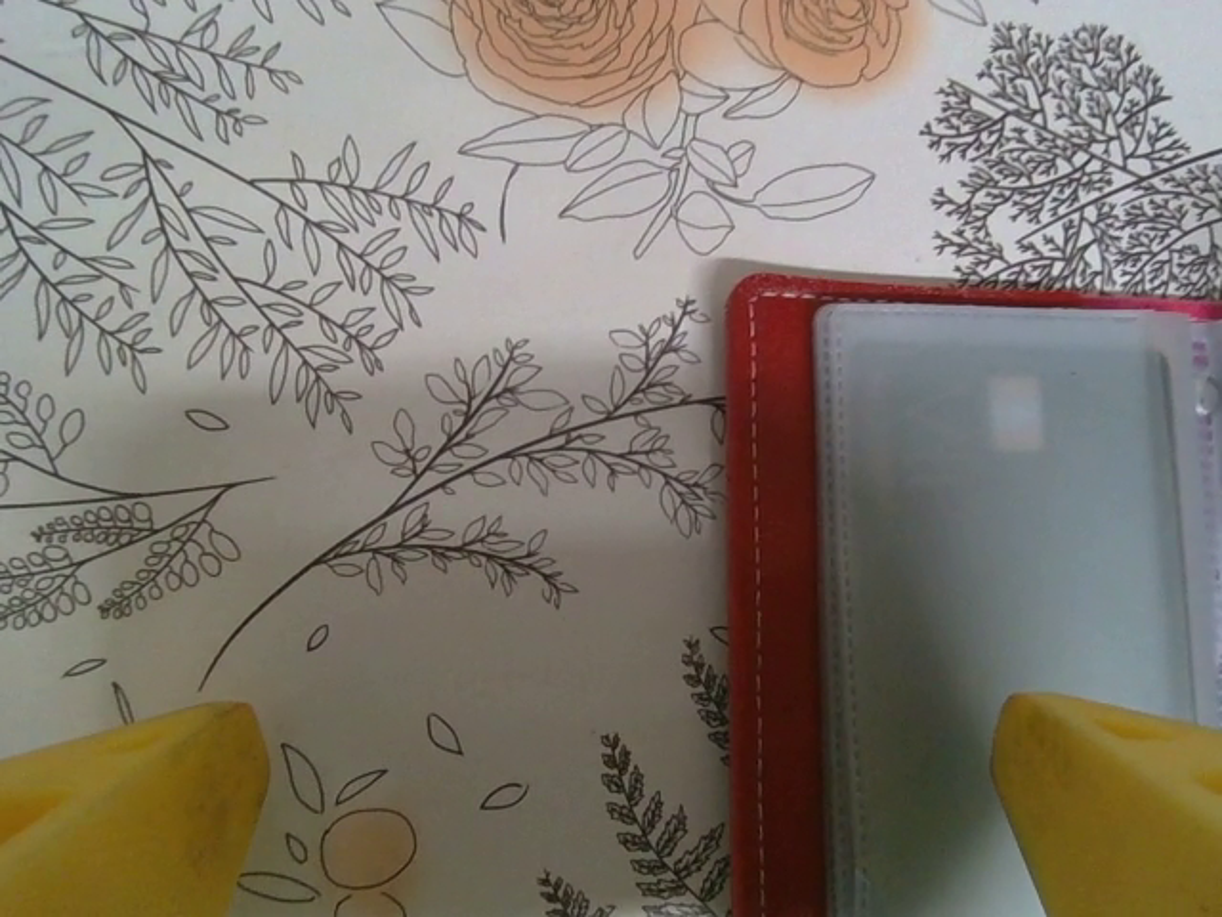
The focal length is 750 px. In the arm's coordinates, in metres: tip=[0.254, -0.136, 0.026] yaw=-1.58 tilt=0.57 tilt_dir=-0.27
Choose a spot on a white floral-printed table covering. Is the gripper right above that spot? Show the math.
White floral-printed table covering: at (367, 276)
Spot straight below the gripper: (615, 706)
Error right in the picture ≈ -0.036 m
Error up in the picture ≈ 0.063 m
Picture right, in the arm's axes = (cos(yaw), sin(yaw)) = (cos(-1.58), sin(-1.58)) = (-0.009, -1.000)
Picture up, in the arm's axes = (-sin(yaw), cos(yaw)) = (1.000, -0.009)
Move = error right × picture right + error up × picture up = -0.036 × (-0.009, -1.000) + 0.063 × (1.000, -0.009) = (0.063, 0.035) m
Goal = tip + move = (0.254, -0.136) + (0.063, 0.035) = (0.317, -0.101) m
Length of the move = √(0.063² + 0.035²) = 0.072 m
Lined up (within 0.02 m)? 0.072 ≥ 0.02, so no
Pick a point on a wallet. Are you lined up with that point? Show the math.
Wallet: at (974, 478)
Spot straight below the gripper: (615, 706)
Error right in the picture ≈ 0.053 m
Error up in the picture ≈ 0.032 m
Picture right, in the arm's axes = (cos(yaw), sin(yaw)) = (cos(-1.58), sin(-1.58)) = (-0.009, -1.000)
Picture up, in the arm's axes = (-sin(yaw), cos(yaw)) = (1.000, -0.009)
Move = error right × picture right + error up × picture up = 0.053 × (-0.009, -1.000) + 0.032 × (1.000, -0.009) = (0.032, -0.053) m
Goal = tip + move = (0.254, -0.136) + (0.032, -0.053) = (0.286, -0.189) m
Length of the move = √(0.032² + (-0.053)²) = 0.062 m
Lined up (within 0.02 m)? 0.062 ≥ 0.02, so no
